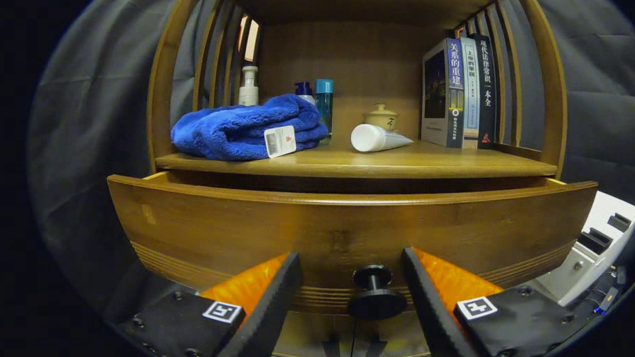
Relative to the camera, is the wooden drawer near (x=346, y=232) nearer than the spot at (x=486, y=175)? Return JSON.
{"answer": true}

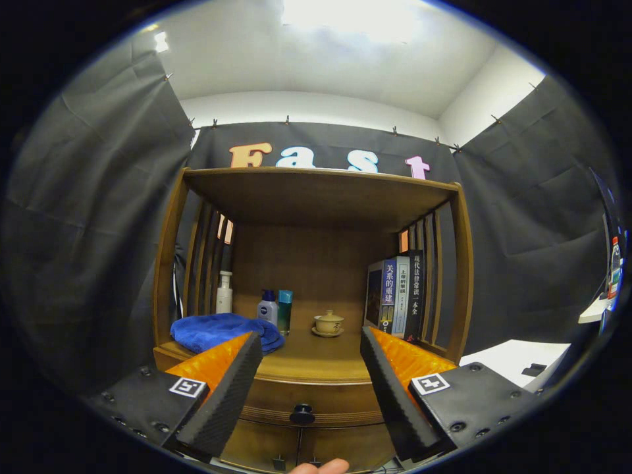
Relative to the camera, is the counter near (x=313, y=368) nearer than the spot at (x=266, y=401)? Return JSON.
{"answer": false}

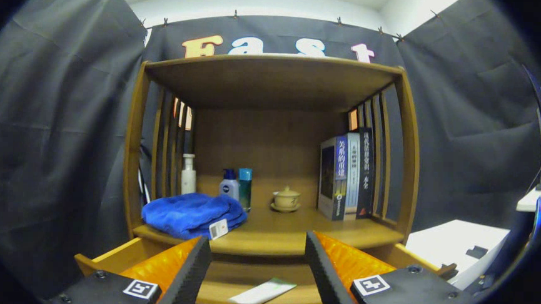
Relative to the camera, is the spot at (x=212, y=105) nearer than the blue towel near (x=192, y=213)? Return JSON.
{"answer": false}

